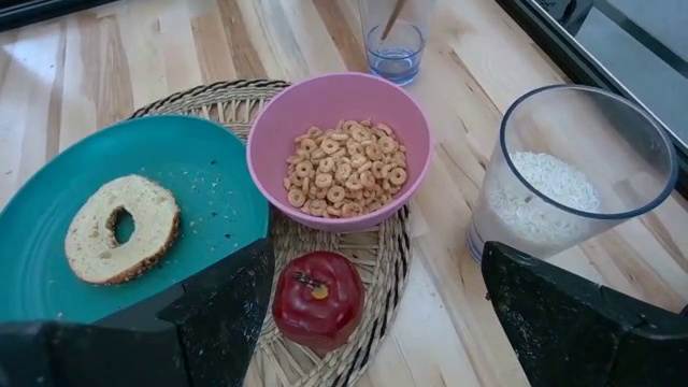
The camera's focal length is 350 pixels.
depth order the point at x=438, y=261 vs the dark red fruit at x=317, y=298 - farther: point at x=438, y=261
the handle at x=393, y=16 z-depth (inches): 13.2
the point at x=112, y=215 depth (from camera) (inches): 12.7
